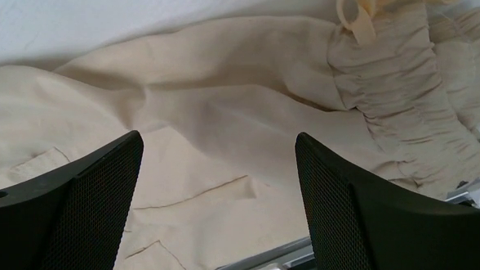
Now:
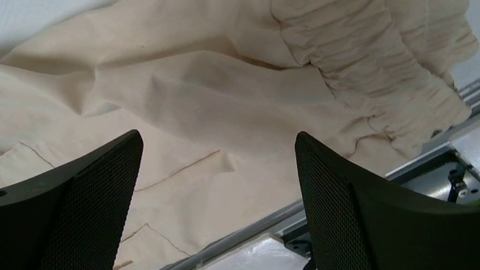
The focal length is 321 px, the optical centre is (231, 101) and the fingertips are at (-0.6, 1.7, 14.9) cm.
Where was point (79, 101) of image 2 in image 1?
[130, 117]
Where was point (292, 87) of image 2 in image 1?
[336, 127]
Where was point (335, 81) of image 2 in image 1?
[377, 127]
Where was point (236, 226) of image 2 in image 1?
[248, 252]
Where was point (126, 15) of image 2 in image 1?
[185, 44]
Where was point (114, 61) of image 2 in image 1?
[165, 84]
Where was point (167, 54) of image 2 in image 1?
[220, 84]
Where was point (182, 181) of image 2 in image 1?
[204, 202]
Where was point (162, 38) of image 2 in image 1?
[217, 68]
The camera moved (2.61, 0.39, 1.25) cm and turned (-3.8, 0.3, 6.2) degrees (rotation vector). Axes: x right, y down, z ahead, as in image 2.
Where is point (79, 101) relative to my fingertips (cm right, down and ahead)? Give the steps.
Same point in image 1: (130, 117)
Lens distortion: small
With the camera's turn undone = (130, 117) rotated by (3.8, -0.3, -6.2) degrees = (130, 107)
Shift in x = 130 - 79 = 51 px
Pixels from centre = 130 - 231 = -101 px
Depth = (focal length * move right - pixels from centre * move ahead) / shift = (321 * 2.61 - (-101) * 1.25) / 51 = (837.81 - (-126.25)) / 51 = 964.06 / 51 = 18.9 cm
Right of the camera = (x - centre x) * depth / focal length = (79 - 231) * 18.9 / 321 = -8.9 cm
Down from the camera = (y - centre y) * depth / focal length = (101 - 101) * 18.9 / 321 = 0.0 cm
Offset = (right, down, depth) - fingertips = (-8.9, 0.0, 18.9) - (-0.6, 1.7, 14.9) = (-8.3, -1.7, 4.0) cm
Between the fingers? no
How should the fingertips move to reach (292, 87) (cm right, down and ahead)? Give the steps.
Same point in image 1: (336, 127)
Lens distortion: small
With the camera's turn undone = (336, 127) rotated by (3.8, -0.3, -6.2) degrees = (335, 94)
Shift in x = 335 - 292 = 43 px
Pixels from centre = 335 - 231 = 104 px
Depth = (focal length * move right - pixels from centre * move ahead) / shift = (321 * 2.61 - 104 * 1.25) / 43 = (837.81 - 130) / 43 = 707.81 / 43 = 16.5 cm
Right of the camera = (x - centre x) * depth / focal length = (292 - 231) * 16.5 / 321 = 3.1 cm
Down from the camera = (y - centre y) * depth / focal length = (87 - 101) * 16.5 / 321 = -0.7 cm
Offset = (right, down, depth) - fingertips = (3.1, -0.7, 16.5) - (-0.6, 1.7, 14.9) = (3.7, -2.4, 1.6) cm
Between the fingers? no
